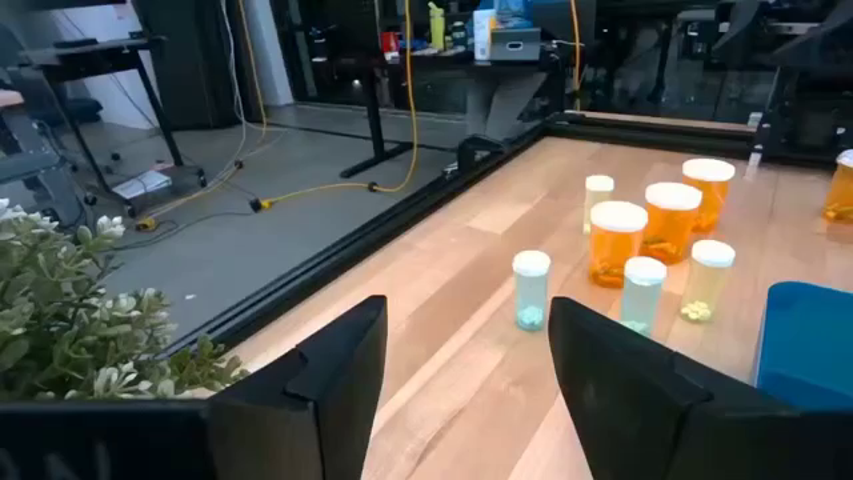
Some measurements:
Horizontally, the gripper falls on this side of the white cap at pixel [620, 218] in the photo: left
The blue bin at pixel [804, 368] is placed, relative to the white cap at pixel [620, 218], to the right in this shot.
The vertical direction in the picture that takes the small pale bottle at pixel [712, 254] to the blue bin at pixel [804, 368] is down.
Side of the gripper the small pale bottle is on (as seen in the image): right
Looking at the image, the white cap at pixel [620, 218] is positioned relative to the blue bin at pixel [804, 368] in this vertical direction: up.
